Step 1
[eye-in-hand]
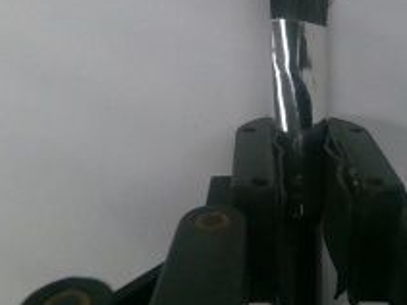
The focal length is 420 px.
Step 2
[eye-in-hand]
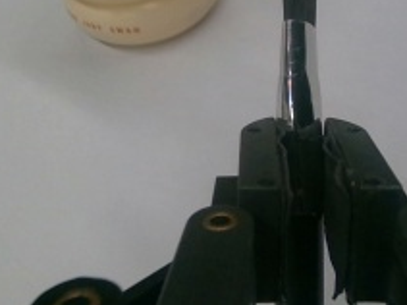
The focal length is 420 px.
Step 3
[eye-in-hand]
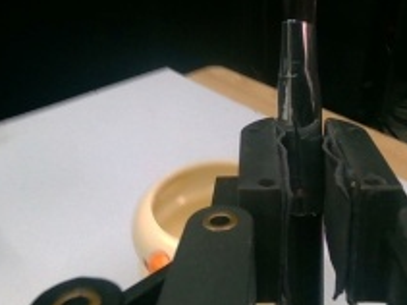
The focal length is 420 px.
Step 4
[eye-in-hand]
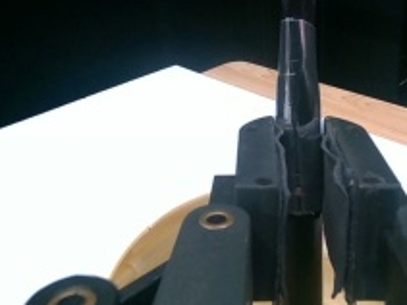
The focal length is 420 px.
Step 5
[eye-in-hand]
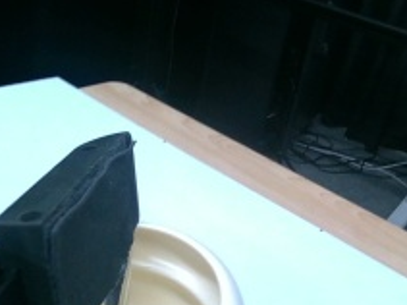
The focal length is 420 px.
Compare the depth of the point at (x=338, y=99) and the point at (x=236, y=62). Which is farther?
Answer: point at (x=338, y=99)
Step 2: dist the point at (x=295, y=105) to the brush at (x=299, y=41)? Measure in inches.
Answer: 0.5
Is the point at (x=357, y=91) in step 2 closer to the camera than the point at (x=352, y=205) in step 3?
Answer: No
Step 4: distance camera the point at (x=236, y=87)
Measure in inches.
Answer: 18.5
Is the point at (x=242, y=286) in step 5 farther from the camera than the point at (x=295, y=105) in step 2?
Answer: Yes
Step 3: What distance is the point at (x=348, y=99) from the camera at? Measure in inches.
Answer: 65.7
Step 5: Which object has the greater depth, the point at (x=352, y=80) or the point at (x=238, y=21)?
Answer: point at (x=352, y=80)
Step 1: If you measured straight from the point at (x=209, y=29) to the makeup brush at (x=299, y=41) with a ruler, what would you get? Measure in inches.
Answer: 1.2
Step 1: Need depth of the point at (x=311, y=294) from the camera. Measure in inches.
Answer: 3.6
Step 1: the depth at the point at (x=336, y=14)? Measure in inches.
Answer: 4.0
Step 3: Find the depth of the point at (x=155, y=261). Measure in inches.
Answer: 9.3
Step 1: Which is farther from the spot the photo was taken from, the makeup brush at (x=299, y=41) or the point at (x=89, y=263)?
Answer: point at (x=89, y=263)
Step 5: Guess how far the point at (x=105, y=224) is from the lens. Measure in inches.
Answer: 3.3
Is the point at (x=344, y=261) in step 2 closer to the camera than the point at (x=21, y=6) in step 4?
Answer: Yes
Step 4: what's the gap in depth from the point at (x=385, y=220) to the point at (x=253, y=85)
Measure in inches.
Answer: 17.0
